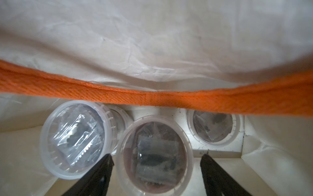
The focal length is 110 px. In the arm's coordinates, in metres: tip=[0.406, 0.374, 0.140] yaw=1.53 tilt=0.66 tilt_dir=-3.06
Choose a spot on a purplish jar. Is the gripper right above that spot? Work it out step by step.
Purplish jar: pixel (154, 157)
Spot straight below the gripper: (156, 159)
Error right in the picture: about -0.002 m
Error up in the picture: about 0.001 m
Picture right, in the arm's axes = (cos(yaw), sin(yaw)) = (cos(1.53), sin(1.53)) = (0.041, 0.999)
Picture up, in the arm's axes = (-sin(yaw), cos(yaw)) = (-0.999, 0.041)
Move = error right * picture right + error up * picture up = -0.002 * (0.041, 0.999) + 0.001 * (-0.999, 0.041) = (-0.001, -0.002) m
New position = tip + move = (0.406, 0.374) + (-0.001, -0.002) = (0.405, 0.372) m
Distance to move = sqrt((-0.001)^2 + (-0.002)^2) = 0.002 m
Lined up (within 0.02 m)? 0.002 < 0.02, so yes
